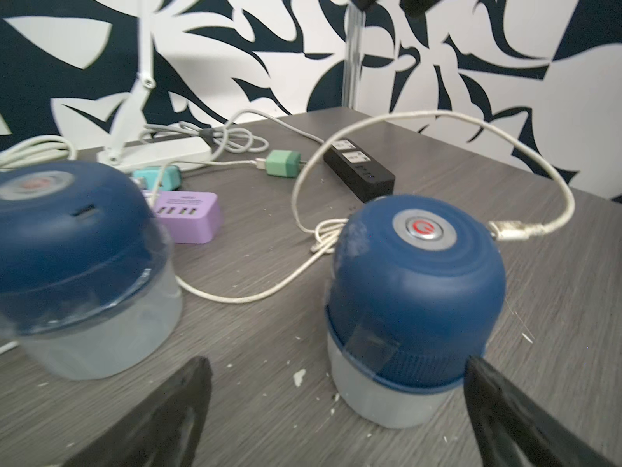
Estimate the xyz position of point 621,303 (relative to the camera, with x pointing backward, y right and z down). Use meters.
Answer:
(-0.232, 0.303, 0.064)

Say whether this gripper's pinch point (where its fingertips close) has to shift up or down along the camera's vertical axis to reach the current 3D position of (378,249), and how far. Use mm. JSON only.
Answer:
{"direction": "up", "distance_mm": 41}

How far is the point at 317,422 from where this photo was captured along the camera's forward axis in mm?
163

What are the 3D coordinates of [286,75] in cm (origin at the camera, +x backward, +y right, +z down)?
(-66.3, -6.0, -38.0)

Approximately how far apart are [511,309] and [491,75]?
492 mm

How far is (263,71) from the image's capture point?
2.054ft

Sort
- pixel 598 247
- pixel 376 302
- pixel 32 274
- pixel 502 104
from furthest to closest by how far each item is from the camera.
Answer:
1. pixel 502 104
2. pixel 598 247
3. pixel 32 274
4. pixel 376 302

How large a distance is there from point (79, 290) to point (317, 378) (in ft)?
0.47

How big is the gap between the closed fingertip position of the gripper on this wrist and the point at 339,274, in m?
0.04

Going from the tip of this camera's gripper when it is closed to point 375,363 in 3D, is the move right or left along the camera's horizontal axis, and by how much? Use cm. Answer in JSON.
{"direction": "right", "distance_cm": 2.2}

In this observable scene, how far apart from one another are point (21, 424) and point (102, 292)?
9.0 cm

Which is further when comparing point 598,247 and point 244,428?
point 598,247

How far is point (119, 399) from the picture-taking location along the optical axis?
0.17 meters

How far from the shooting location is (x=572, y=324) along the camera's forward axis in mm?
214

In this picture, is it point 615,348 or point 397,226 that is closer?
point 397,226

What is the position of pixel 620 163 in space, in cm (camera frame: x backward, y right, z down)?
(-39.1, 51.7, -10.9)

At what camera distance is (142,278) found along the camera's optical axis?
0.17 meters

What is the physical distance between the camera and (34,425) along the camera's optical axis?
16.4cm

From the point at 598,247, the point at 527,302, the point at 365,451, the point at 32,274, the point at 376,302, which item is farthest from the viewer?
the point at 598,247

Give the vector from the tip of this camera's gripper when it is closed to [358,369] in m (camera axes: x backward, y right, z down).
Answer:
(-0.031, 0.016, 0.014)

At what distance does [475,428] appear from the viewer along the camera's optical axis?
86 millimetres

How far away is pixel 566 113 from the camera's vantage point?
0.42 m

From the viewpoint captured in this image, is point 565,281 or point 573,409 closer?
point 573,409

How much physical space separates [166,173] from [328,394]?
0.30 metres

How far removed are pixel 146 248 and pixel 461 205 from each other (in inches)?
14.73

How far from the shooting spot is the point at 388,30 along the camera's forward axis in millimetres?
640

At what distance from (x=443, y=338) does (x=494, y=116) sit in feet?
1.96
